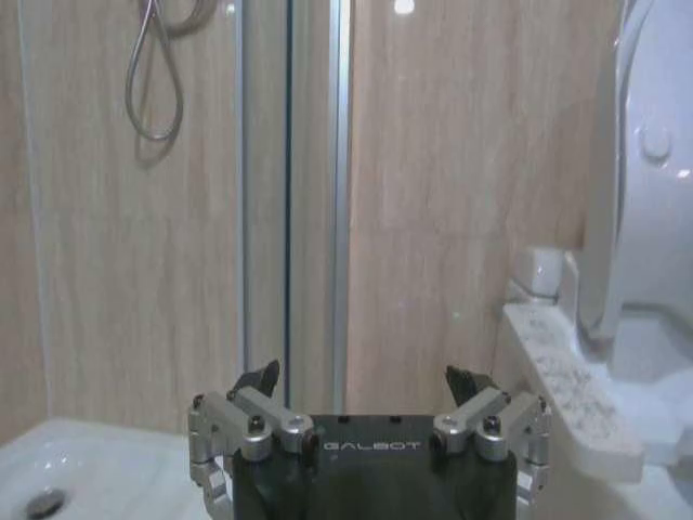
I'm trying to figure out if the spot at pixel <483, 358> or the spot at pixel <680, 79> is closer to the camera. Which?
A: the spot at pixel <483, 358>
B: the spot at pixel <680, 79>
B
Give me the depth of the spot at pixel <328, 261>.
A: 154.5 centimetres
B: 106.8 centimetres
C: 73.8 centimetres
D: 51.0 centimetres
C
The spot at pixel <107, 441> vs the spot at pixel <478, 481>, which is nearer the lens?
A: the spot at pixel <478, 481>
B: the spot at pixel <107, 441>
A
The spot at pixel <212, 89> and the spot at pixel <478, 481>: distance?
A: 151.9 centimetres
B: 270.7 centimetres
C: 47.9 centimetres
D: 85.3 centimetres
D
